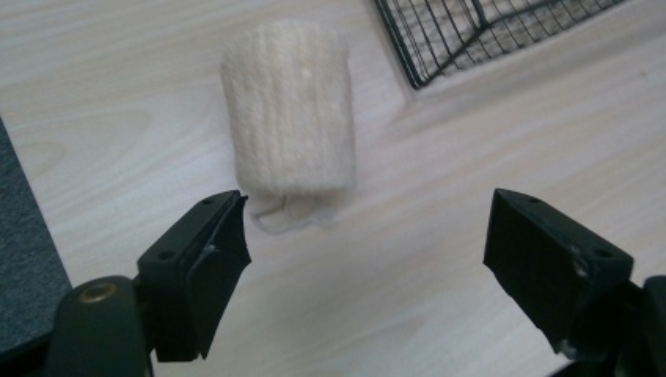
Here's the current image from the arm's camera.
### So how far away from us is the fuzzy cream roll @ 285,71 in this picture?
That's 14.8 cm.

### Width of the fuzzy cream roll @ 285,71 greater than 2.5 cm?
yes

